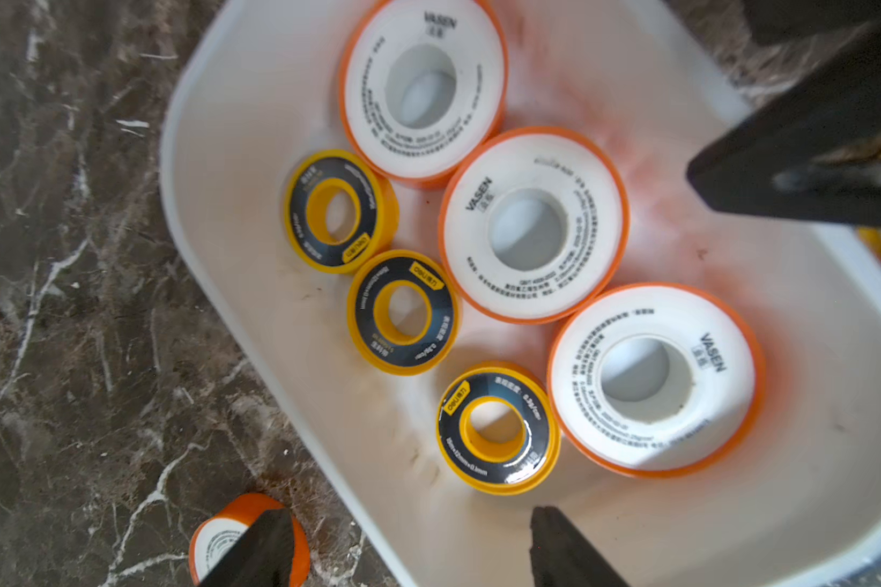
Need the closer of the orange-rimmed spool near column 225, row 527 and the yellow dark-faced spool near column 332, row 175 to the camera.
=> The yellow dark-faced spool
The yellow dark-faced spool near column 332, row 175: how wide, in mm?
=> ~57mm
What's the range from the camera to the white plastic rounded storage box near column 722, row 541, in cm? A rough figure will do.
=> ~11cm
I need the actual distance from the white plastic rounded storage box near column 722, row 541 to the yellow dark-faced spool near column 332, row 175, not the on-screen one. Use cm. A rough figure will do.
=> ~20cm
